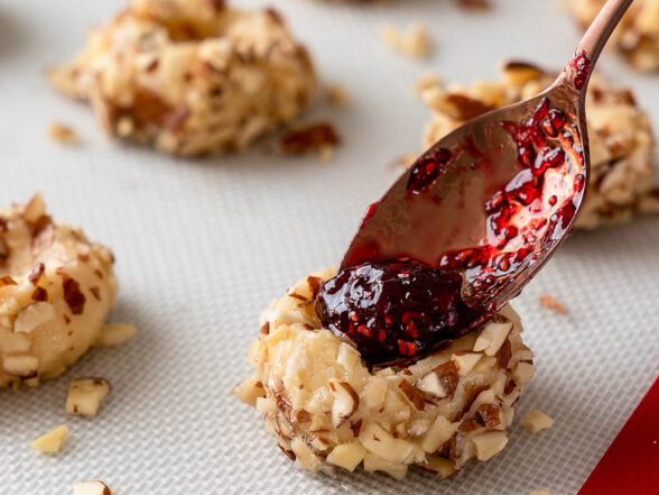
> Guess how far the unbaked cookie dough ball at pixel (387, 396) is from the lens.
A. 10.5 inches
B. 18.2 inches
A
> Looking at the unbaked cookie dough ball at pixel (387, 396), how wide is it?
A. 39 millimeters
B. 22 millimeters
A
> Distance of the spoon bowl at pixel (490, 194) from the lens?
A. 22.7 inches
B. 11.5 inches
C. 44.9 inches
B
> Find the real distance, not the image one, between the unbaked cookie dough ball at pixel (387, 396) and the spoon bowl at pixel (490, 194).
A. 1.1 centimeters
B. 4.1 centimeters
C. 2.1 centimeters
B
